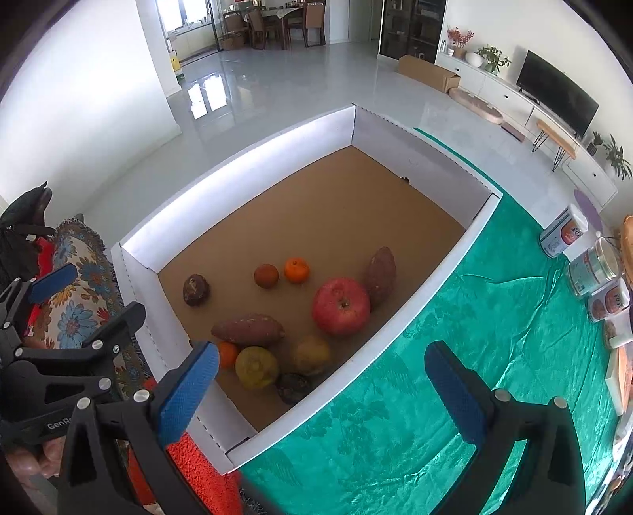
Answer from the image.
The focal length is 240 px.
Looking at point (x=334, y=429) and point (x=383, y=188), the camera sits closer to point (x=334, y=429).
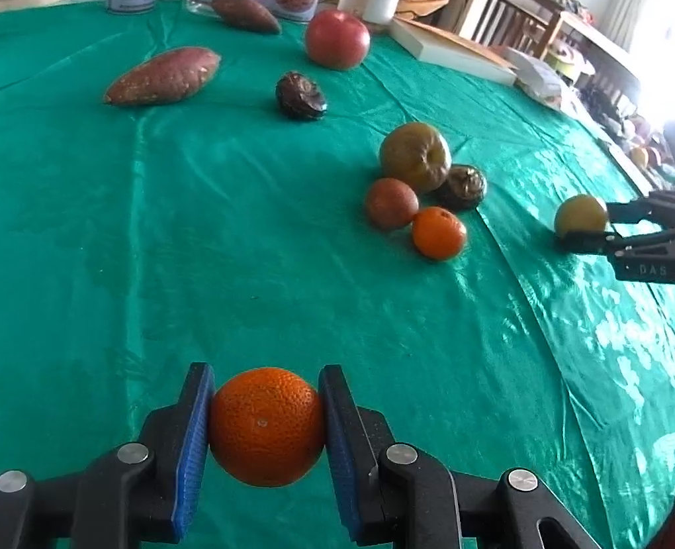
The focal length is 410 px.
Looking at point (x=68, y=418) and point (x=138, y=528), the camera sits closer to point (x=138, y=528).
